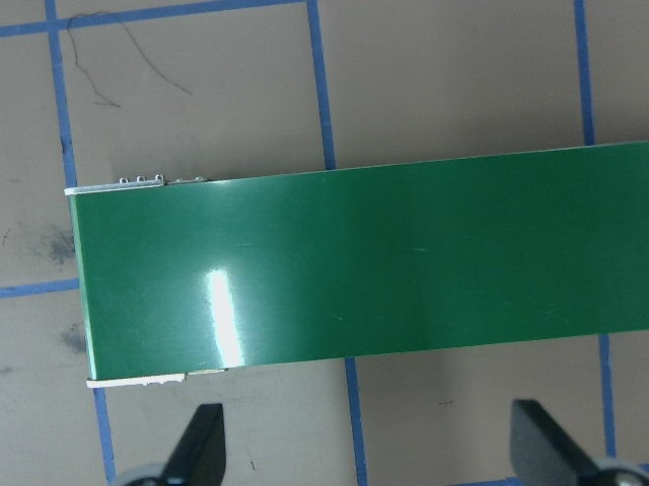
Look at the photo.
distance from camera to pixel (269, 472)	0.45m
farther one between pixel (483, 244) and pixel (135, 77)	Pixel (135, 77)
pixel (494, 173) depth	0.37m
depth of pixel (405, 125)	0.44m
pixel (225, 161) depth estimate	0.44m
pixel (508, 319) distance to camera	0.38m
